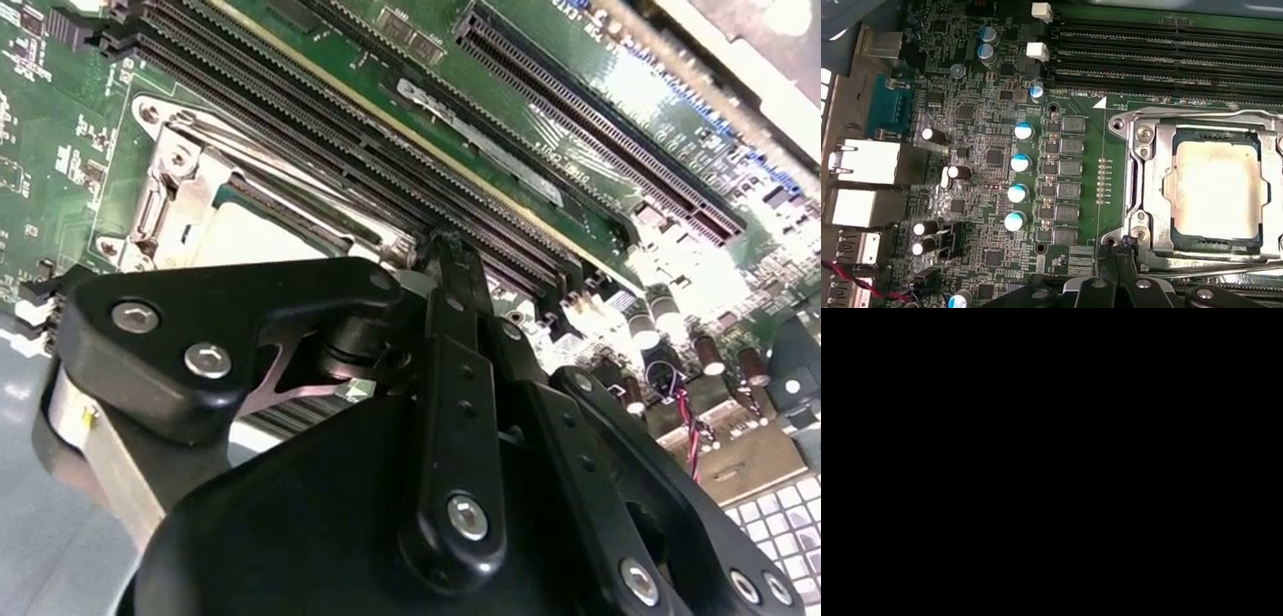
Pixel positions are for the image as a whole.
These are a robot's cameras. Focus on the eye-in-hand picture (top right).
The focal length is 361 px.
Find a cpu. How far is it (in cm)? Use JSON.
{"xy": [1209, 189], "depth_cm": 16.6}
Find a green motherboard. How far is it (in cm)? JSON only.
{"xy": [1077, 165], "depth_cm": 16.8}
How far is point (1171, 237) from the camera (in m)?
0.162
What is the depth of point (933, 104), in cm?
17.8
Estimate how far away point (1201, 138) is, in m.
0.174
